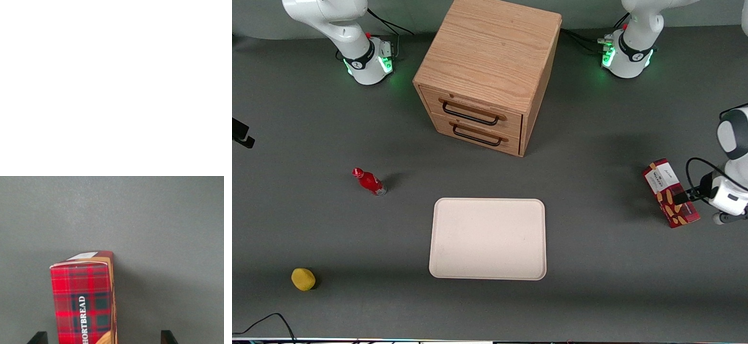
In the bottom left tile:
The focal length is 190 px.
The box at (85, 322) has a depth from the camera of 13.4 cm.
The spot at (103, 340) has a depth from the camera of 13.6 cm.
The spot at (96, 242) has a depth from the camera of 23.3 cm.
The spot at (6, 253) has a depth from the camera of 23.6 cm.
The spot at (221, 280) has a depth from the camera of 23.7 cm.
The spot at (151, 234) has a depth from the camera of 23.1 cm.
